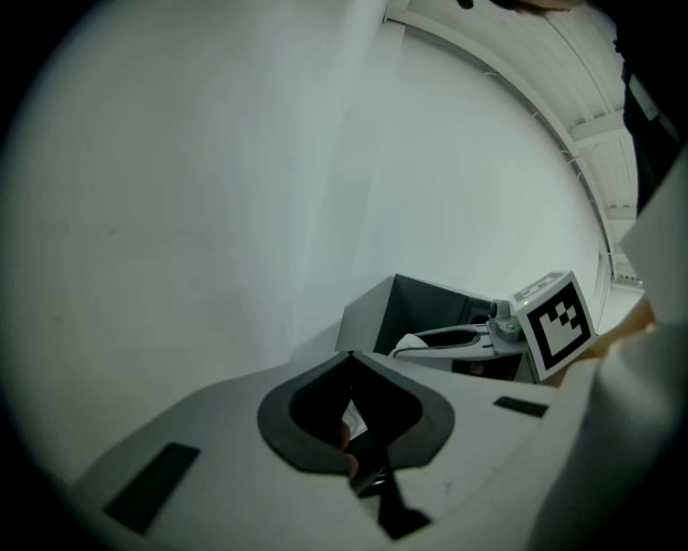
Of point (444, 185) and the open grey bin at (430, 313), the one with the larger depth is point (444, 185).
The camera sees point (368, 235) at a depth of 58.0 centimetres.
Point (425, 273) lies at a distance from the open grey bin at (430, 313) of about 30.6 centimetres.
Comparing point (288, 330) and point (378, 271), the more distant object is point (378, 271).
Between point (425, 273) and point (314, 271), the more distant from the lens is point (425, 273).
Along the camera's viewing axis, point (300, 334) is 53.2 centimetres out.
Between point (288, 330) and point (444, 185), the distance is 83.3 centimetres.
